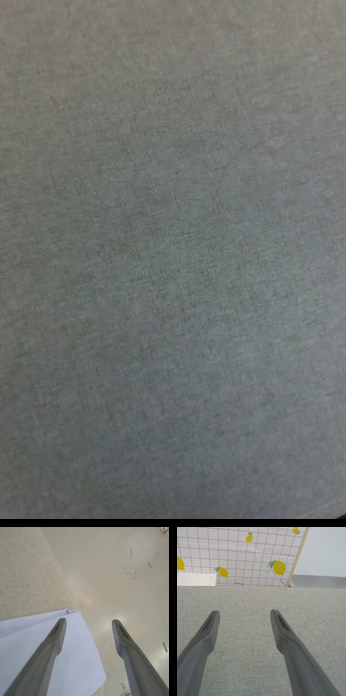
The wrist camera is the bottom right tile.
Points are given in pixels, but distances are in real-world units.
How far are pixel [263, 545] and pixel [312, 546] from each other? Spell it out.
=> Four hundred fifty-six millimetres
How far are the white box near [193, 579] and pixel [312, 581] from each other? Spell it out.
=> Nine hundred fifty-nine millimetres
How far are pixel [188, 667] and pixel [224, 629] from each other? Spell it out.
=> One hundred eleven millimetres
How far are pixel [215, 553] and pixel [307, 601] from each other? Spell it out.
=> Five hundred eighty-one millimetres
